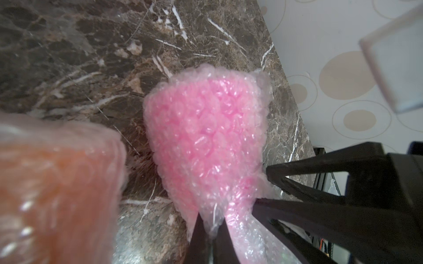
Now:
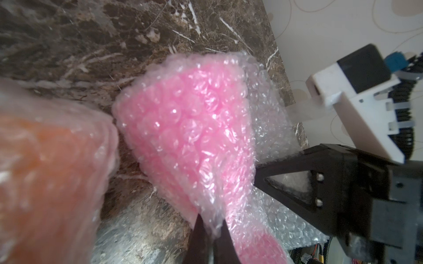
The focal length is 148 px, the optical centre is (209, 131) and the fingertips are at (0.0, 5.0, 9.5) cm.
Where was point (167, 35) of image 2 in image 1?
[150, 45]
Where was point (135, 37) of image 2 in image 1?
[114, 52]
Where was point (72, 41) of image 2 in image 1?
[43, 66]
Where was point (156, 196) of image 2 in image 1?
[147, 218]
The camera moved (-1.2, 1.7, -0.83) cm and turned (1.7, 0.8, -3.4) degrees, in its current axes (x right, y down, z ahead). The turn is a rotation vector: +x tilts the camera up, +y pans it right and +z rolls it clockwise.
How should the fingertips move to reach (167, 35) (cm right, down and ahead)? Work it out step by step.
Match in image 1: (150, 45)
Lens distortion: small
With the camera's turn undone = (150, 45) rotated by (-1.7, -0.8, 3.4) degrees = (154, 47)
Parallax in x = 154 - 167 = -13 px
Pixels from centre = 154 - 209 = -55 px
Depth = (focal length × move right - pixels from centre × move ahead) / parallax = (148 × (-1.2) - (-55) × (-0.83)) / (-13) = (-177.6 - 45.65) / (-13) = -223.25 / (-13) = 17.2 cm
Right of the camera ≈ -4.9 cm
Down from the camera ≈ -10.5 cm
Offset = (right, down, depth) - fingertips = (-4.9, -10.5, 17.2) - (0.0, 5.0, 9.5) = (-4.9, -15.5, 7.7) cm
Between the fingers? no
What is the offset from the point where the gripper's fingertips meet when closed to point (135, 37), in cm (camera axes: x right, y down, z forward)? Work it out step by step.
Match in image 1: (114, 52)
Lens distortion: small
With the camera's turn undone = (114, 52) rotated by (-1.7, -0.8, 3.4) degrees = (117, 51)
Parallax in x = 117 - 135 = -18 px
Pixels from centre = 117 - 209 = -92 px
Depth = (focal length × move right - pixels from centre × move ahead) / parallax = (148 × (-1.2) - (-92) × (-0.83)) / (-18) = (-177.6 - 76.36) / (-18) = -253.96 / (-18) = 14.1 cm
Right of the camera ≈ -7.1 cm
Down from the camera ≈ -8.4 cm
Offset = (right, down, depth) - fingertips = (-7.1, -8.4, 14.1) - (0.0, 5.0, 9.5) = (-7.1, -13.4, 4.6) cm
Between the fingers? no
